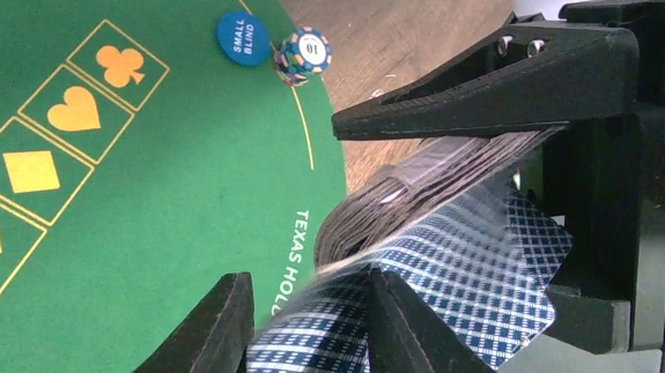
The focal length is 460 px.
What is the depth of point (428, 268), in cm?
11.5
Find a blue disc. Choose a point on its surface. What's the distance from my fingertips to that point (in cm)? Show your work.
Where the fingertips would meet: at (310, 298), depth ≈ 9.5 cm
Blue disc: at (242, 34), depth ≈ 37.7 cm
Forward = object depth - fingertip depth = 37.7 - 9.5 = 28.2 cm
Right of the fingertips ≈ -5.5 cm
Down from the fingertips ≈ -11.7 cm
Distance = √(forward² + right² + down²) = √(28.2² + (-5.5)² + (-11.7)²) = 31.0 cm
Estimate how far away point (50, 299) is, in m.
0.257
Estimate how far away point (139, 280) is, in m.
0.288
